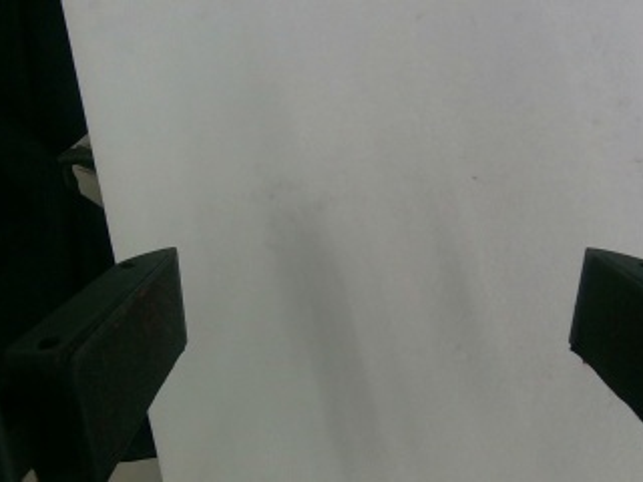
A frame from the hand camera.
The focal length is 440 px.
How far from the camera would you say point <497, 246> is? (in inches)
about 6.2 inches

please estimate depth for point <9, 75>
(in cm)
about 30.2 centimetres

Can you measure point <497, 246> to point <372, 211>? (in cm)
about 4.7 centimetres

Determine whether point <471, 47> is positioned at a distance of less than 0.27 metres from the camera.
yes

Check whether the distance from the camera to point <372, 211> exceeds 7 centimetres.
yes

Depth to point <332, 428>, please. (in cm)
about 16.1 centimetres

